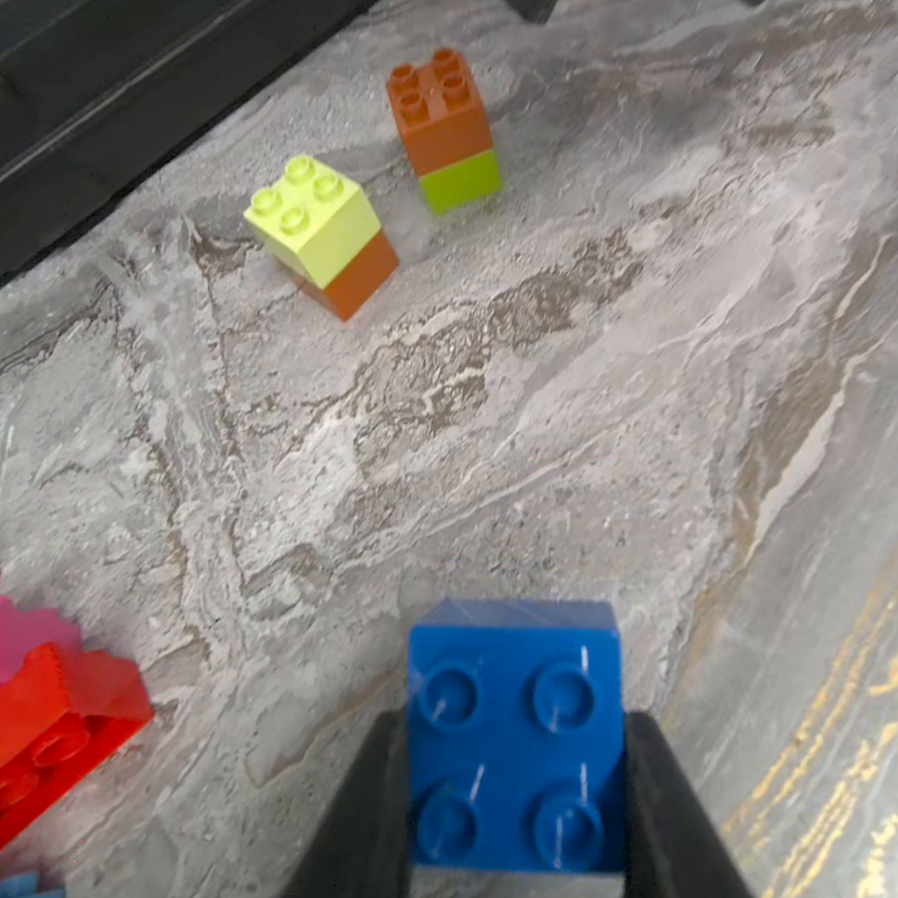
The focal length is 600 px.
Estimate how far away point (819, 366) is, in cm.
18.5
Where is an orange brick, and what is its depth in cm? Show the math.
Location: (434, 92)
Edges: (397, 126), (478, 94)
Size in the image = sqrt((478 - 397)^2 + (126 - 94)^2) = 87 px
Physical size ≈ 3.1 cm
Distance = focal length * physical size / size in the image = 600 * 3.1 / 87 = 21.4 cm
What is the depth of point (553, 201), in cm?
23.7
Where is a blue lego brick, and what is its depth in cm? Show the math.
Location: (517, 721)
Edges: (409, 737), (623, 735)
Size in the image = sqrt((623 - 409)^2 + (737 - 735)^2) = 214 px
Physical size ≈ 3.1 cm
Distance = focal length * physical size / size in the image = 600 * 3.1 / 214 = 8.7 cm
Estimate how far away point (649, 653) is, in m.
0.159
